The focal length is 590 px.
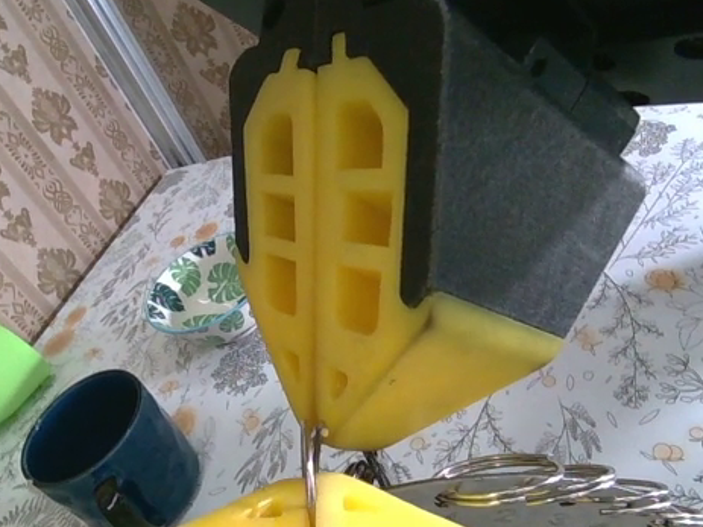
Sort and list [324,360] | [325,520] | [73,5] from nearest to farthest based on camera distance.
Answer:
[325,520] < [324,360] < [73,5]

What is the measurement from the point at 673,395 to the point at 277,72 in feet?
1.055

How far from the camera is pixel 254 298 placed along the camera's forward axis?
111 millimetres

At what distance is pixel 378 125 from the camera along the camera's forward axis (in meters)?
0.089

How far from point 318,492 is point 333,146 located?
1.98 inches

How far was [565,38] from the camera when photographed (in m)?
0.100

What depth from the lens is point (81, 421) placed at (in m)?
0.394

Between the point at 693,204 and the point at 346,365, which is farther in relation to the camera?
the point at 693,204

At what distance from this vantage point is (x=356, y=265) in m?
0.088

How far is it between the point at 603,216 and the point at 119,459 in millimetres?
318

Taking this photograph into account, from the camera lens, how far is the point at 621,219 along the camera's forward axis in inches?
4.14

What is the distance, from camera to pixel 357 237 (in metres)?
0.090

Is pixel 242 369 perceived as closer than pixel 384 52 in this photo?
No

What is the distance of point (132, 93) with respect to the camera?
0.820 m

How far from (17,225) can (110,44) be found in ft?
0.938

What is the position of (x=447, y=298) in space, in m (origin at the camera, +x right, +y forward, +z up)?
(0.012, 0.079, -0.005)

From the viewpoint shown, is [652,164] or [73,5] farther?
[73,5]

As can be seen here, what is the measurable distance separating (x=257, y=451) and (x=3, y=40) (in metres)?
0.570

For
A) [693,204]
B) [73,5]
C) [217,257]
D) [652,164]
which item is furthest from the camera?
[73,5]

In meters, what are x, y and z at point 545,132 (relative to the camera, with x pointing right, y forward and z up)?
(0.028, 0.088, 0.019)

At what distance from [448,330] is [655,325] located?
344 millimetres

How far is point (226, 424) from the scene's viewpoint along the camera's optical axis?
0.436 metres

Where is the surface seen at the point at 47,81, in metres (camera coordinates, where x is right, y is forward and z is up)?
(-0.374, 0.707, 0.224)
